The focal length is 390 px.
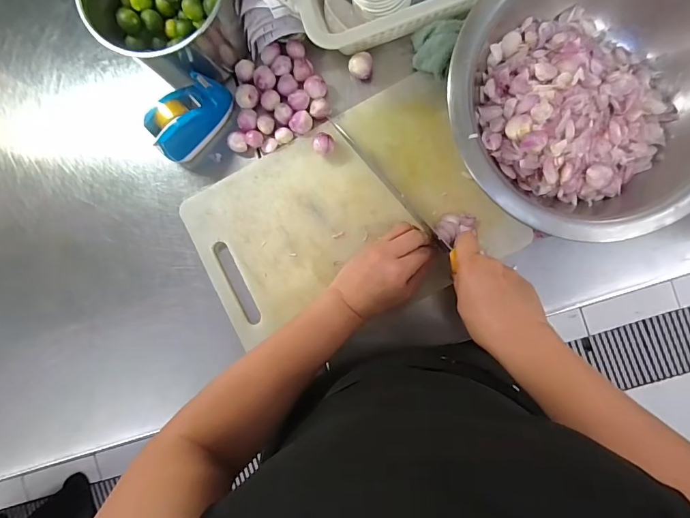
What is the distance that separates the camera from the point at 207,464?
33.7 centimetres

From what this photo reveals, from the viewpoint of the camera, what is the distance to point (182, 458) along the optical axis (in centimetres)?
32.4

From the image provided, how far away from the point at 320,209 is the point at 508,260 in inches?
9.79

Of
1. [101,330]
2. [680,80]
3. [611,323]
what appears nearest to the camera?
[680,80]

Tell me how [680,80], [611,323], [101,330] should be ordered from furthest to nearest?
[611,323] > [101,330] > [680,80]

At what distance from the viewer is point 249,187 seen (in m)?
0.522

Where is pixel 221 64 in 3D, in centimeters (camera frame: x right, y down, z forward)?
(-16.2, -25.7, 51.9)

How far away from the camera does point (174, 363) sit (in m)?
0.555

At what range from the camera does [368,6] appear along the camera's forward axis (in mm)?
466

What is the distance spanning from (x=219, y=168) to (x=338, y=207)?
0.575 ft

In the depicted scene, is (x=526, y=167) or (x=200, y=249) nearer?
(x=526, y=167)

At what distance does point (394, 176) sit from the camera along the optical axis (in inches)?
19.35

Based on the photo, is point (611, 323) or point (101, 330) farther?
point (611, 323)

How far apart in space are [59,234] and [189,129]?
246mm

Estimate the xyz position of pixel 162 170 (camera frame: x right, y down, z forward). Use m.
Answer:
(-0.251, -0.122, 0.543)

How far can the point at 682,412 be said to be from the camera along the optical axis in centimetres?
129.7

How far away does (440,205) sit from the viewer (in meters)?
0.498

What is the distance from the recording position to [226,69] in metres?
0.525

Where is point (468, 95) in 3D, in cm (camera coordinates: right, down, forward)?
(13.2, -17.5, 42.1)

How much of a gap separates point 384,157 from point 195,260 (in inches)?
11.41

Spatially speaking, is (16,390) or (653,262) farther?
(16,390)

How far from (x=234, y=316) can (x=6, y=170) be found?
1.291 ft

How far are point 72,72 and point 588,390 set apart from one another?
0.734m
